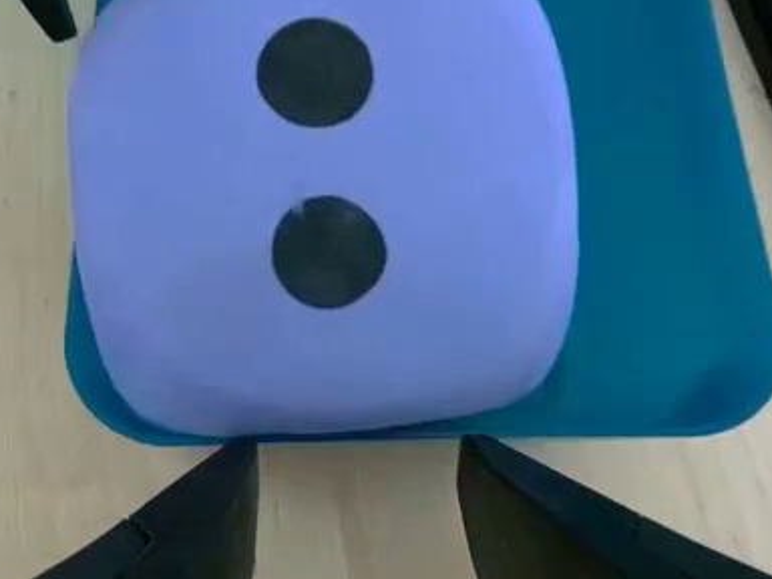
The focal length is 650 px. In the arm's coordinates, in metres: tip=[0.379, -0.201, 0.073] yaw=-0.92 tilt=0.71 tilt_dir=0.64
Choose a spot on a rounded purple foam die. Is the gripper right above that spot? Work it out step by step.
Rounded purple foam die: at (328, 208)
Going straight down, the gripper lands at: (354, 459)
Error right in the picture: about -0.006 m
Error up in the picture: about 0.028 m
Picture right, in the arm's axes = (cos(yaw), sin(yaw)) = (cos(-0.92), sin(-0.92)) = (0.606, -0.796)
Picture up, in the arm's axes = (-sin(yaw), cos(yaw)) = (0.796, 0.606)
Move = error right * picture right + error up * picture up = -0.006 * (0.606, -0.796) + 0.028 * (0.796, 0.606) = (0.019, 0.022) m
Target = tip + move = (0.379, -0.201) + (0.019, 0.022) = (0.398, -0.179) m
Length of the move = sqrt(0.019^2 + 0.022^2) = 0.029 m
Lined up (within 0.02 m)? 0.029 >= 0.02, so no
